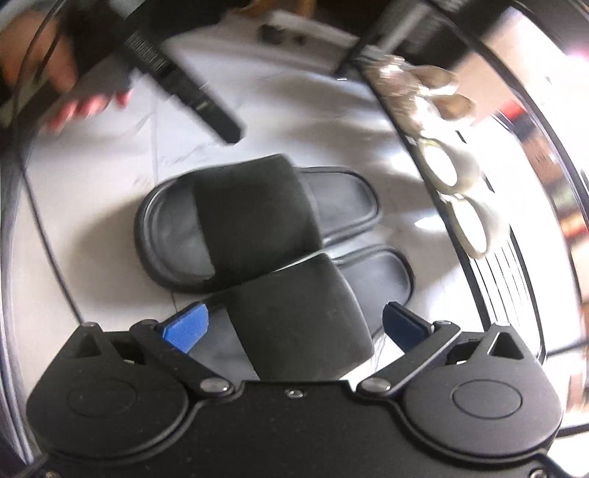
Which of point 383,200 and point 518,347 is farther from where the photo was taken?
point 383,200

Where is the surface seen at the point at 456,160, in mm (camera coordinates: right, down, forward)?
(219, -115, 320)

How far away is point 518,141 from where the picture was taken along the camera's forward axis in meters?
1.520

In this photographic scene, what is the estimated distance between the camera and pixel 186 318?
0.339 feet

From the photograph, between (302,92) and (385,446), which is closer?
(385,446)

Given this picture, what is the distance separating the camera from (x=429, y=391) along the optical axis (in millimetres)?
51

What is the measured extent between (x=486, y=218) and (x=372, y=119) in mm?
250

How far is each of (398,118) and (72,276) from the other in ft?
1.294

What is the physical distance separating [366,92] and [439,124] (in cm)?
19.3

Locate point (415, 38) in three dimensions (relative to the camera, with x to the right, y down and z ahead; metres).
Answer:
(0.277, -0.485, 0.464)

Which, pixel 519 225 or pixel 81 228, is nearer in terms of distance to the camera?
pixel 81 228

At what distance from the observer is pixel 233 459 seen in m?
0.036

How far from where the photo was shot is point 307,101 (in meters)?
0.366

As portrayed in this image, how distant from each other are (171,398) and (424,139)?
0.389 metres

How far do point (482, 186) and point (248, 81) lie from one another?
359 millimetres

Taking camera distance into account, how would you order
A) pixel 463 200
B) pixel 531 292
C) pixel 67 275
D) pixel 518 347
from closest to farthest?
pixel 518 347, pixel 67 275, pixel 463 200, pixel 531 292

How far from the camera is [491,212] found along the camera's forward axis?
30.8 cm

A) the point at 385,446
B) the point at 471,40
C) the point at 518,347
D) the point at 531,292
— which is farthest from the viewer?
the point at 531,292

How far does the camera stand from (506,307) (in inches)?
16.26

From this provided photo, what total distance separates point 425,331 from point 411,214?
0.306 m

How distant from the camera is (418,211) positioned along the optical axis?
1.231 feet

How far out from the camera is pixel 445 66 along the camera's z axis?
1.807 feet

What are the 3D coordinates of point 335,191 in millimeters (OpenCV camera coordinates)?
(40, -55, 279)
